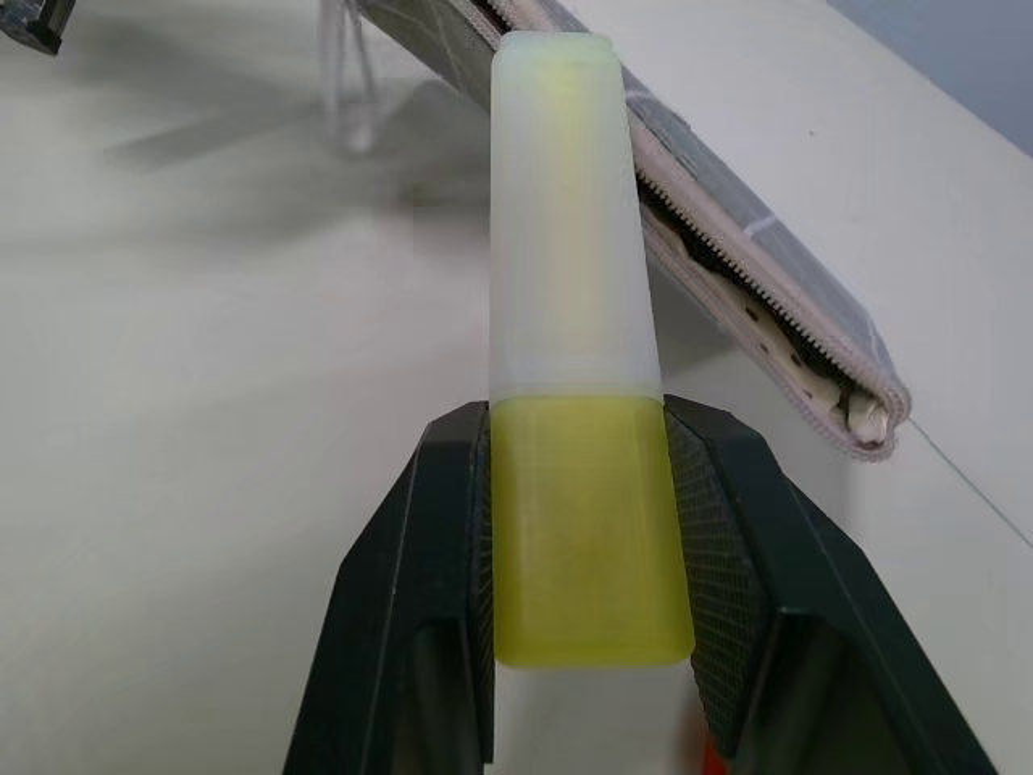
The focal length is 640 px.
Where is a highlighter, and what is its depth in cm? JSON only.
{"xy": [586, 536], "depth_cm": 8.0}
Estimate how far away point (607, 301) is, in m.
0.10
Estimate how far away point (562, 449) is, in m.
0.09
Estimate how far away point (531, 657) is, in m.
0.07
